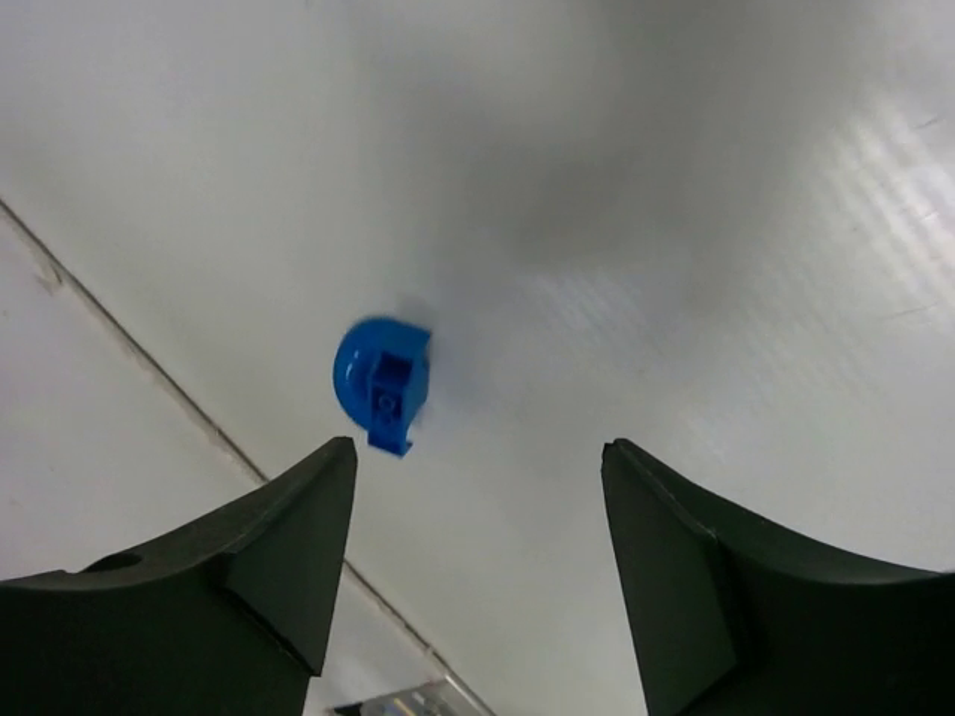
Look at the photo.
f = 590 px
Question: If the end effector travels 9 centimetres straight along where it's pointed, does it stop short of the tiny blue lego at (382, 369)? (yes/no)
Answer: no

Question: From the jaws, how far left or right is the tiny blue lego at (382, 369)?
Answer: 4 centimetres to the left

